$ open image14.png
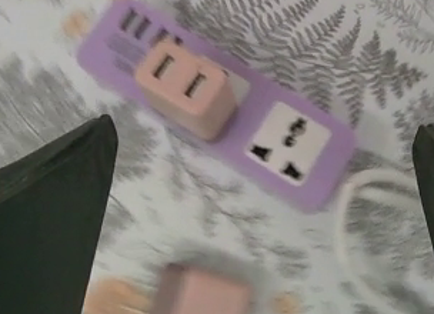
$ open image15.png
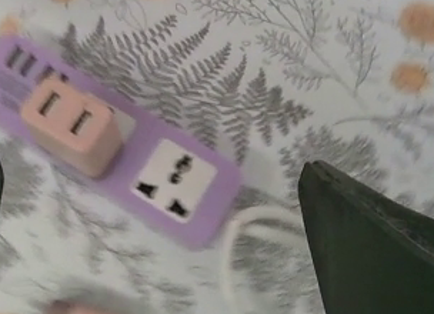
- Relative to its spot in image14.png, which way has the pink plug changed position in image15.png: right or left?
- left
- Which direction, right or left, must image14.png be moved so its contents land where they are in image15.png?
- left
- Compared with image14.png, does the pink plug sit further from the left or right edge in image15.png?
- right
